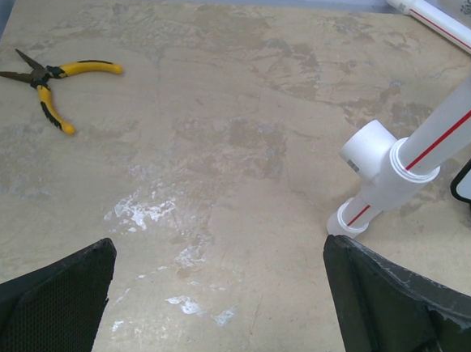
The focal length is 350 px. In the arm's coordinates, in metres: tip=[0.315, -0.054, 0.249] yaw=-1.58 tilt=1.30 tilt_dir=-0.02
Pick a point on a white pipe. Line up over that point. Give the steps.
White pipe: pixel (414, 153)
Where the gripper would land: (225, 306)
Error right in the image: about 0.110 m
Error up in the image: about 0.064 m
Image right, in the arm's axes = (cos(yaw), sin(yaw)) = (cos(-1.58), sin(-1.58)) = (-0.009, -1.000)
Image up, in the arm's axes = (-sin(yaw), cos(yaw)) = (1.000, -0.009)
Move = error right * image right + error up * image up = 0.110 * (-0.009, -1.000) + 0.064 * (1.000, -0.009) = (0.063, -0.111) m
Goal = tip + move = (0.315, -0.054) + (0.063, -0.111) = (0.378, -0.165) m
Length of the move = sqrt(0.063^2 + (-0.111)^2) = 0.128 m
Lined up before moving (within 0.02 m)? 0.128 >= 0.02, so no
